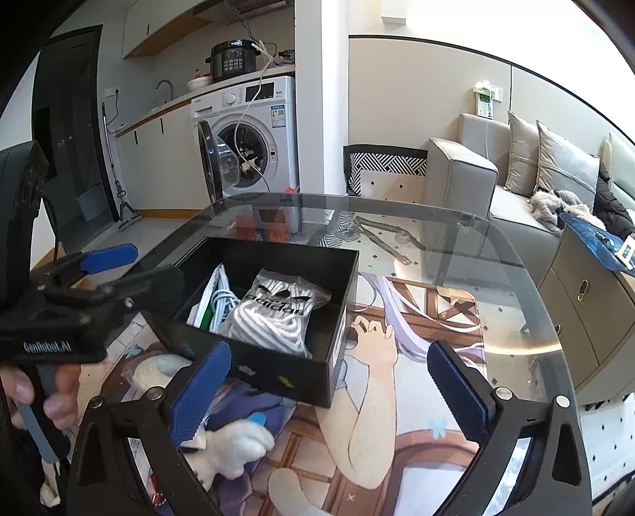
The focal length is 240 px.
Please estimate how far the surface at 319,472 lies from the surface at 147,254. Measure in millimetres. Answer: 468
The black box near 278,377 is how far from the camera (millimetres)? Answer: 157
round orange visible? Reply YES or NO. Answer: NO
